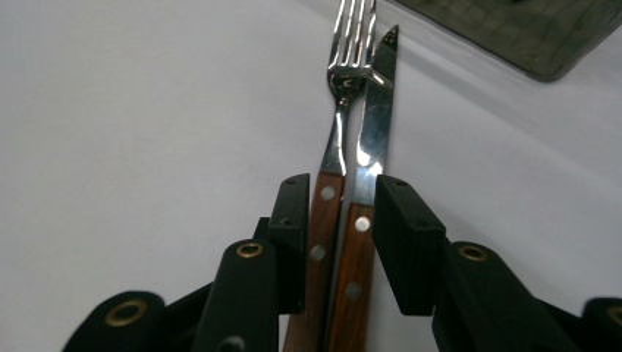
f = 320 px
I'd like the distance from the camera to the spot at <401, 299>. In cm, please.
7.7 centimetres
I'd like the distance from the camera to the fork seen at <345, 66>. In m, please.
0.176 metres
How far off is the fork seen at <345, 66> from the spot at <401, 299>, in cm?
13.4 centimetres
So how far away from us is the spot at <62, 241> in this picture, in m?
0.162 metres
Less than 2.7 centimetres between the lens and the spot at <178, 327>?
no
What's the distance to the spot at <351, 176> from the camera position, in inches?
6.2 inches
